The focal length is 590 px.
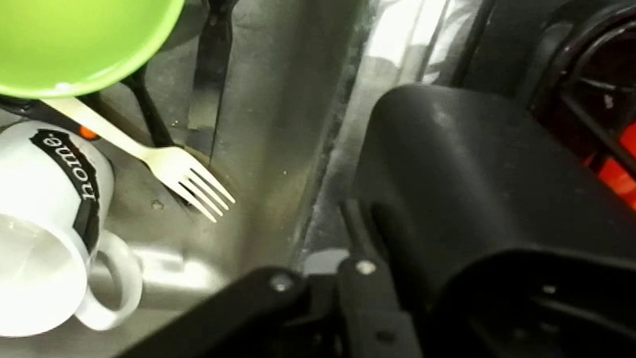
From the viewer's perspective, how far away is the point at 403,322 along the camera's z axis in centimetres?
10.2

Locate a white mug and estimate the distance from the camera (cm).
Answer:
[14,233], 30.3 cm

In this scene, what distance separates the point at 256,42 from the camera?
1.148 ft

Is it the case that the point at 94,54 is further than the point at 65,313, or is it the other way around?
the point at 65,313

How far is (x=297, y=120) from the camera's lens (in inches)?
11.96

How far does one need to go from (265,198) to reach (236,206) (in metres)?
0.047

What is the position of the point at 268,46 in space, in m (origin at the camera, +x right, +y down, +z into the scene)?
(-0.030, -0.079, 0.350)

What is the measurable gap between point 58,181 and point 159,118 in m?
0.081

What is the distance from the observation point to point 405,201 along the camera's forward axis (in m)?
0.134

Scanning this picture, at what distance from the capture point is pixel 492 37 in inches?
9.43

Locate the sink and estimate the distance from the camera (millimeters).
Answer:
(275, 137), 354 millimeters

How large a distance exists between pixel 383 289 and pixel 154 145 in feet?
0.967

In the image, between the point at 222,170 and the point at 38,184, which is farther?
the point at 222,170

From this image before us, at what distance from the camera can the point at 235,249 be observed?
1.331 ft

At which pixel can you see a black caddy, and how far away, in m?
(491,193), 0.121 m

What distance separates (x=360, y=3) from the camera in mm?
229

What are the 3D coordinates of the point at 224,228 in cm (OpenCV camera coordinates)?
(-6.6, 3.4, 40.6)

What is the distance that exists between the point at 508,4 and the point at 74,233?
0.767ft

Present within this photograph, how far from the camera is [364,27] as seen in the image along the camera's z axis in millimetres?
229

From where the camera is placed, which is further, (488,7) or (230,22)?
(230,22)
